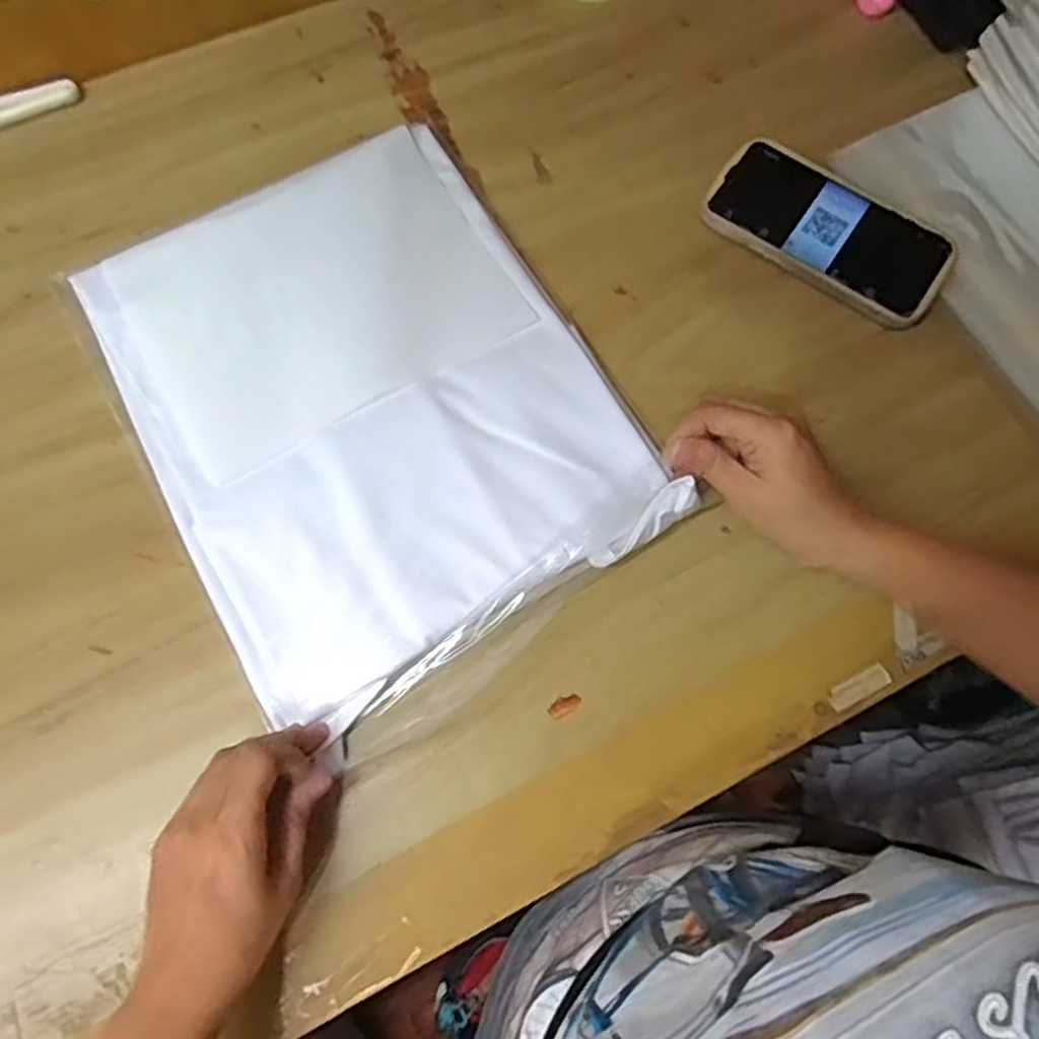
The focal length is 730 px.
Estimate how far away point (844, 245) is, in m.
0.48
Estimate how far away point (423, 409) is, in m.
0.42
